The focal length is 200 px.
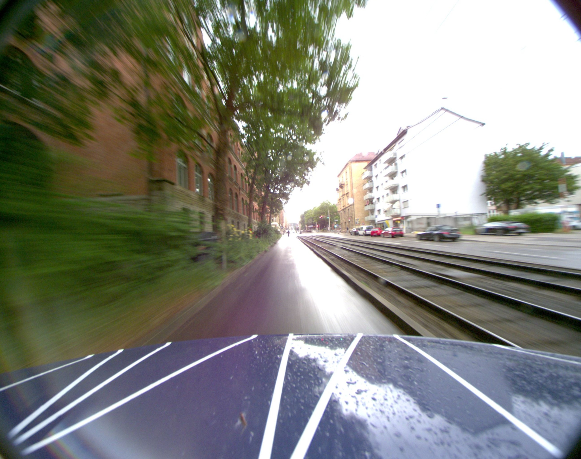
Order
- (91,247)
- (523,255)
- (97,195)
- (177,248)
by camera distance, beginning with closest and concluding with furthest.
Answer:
(97,195)
(91,247)
(177,248)
(523,255)

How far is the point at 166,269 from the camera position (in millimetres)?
4855

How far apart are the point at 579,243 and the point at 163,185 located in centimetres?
2475

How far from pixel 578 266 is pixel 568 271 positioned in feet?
5.35

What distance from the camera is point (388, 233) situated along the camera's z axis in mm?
29607

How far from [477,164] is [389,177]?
13135 mm

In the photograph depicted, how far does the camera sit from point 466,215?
33509 mm

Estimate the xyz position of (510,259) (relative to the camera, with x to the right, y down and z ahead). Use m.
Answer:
(8.01, 1.02, 7.46)

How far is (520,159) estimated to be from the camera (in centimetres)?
2935

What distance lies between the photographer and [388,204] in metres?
38.6

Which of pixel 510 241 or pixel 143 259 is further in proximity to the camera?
pixel 510 241

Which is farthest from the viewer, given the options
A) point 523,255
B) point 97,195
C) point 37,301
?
point 523,255

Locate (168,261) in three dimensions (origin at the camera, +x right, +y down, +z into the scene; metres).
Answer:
(-2.97, 0.71, 4.91)

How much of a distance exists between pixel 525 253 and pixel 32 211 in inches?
619

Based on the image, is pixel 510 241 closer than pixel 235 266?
No

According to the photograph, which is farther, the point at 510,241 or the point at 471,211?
the point at 471,211

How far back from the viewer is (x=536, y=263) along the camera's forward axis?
21.7 feet

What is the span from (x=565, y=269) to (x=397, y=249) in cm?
720

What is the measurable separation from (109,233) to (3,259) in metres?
1.36

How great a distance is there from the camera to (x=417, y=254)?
10.6 m

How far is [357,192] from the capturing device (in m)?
55.8

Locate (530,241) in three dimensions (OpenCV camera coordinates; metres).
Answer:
(16.49, 0.65, 14.07)

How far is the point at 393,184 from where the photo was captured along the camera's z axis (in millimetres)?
38052
